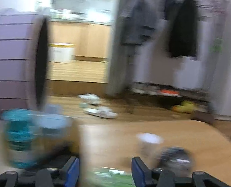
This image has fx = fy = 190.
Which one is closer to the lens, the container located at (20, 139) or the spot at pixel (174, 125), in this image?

the container located at (20, 139)

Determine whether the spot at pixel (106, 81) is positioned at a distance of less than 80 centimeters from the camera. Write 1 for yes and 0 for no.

0

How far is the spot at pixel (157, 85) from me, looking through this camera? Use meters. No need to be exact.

2.03 meters

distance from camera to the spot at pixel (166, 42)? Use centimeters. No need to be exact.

205 centimeters

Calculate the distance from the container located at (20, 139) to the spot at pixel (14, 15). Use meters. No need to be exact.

1.00 meters

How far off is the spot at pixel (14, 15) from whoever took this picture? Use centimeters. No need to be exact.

94 centimeters

